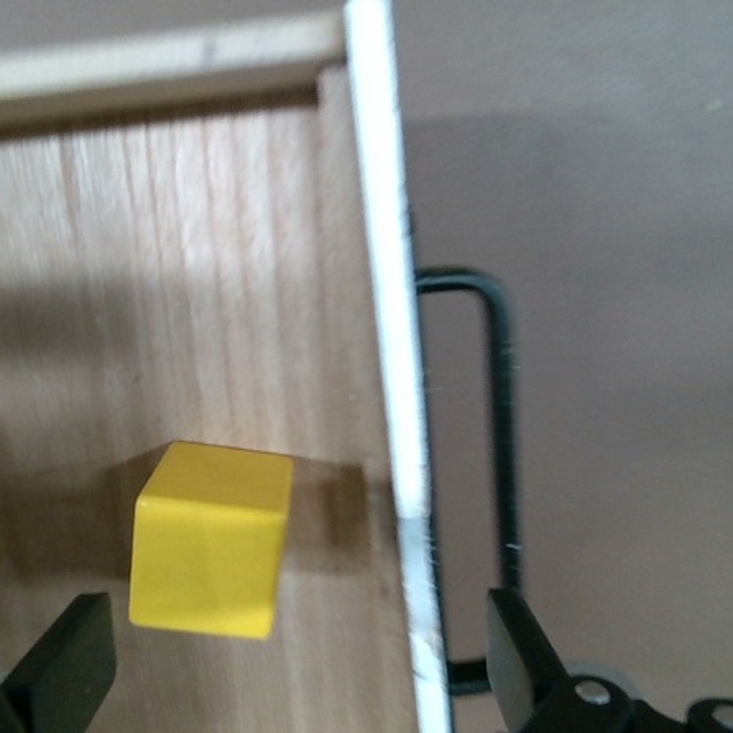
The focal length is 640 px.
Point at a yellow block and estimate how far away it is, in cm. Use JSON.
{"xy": [212, 505], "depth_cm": 18.2}
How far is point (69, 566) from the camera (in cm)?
23.8
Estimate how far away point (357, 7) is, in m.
0.144
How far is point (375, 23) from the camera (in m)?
0.146
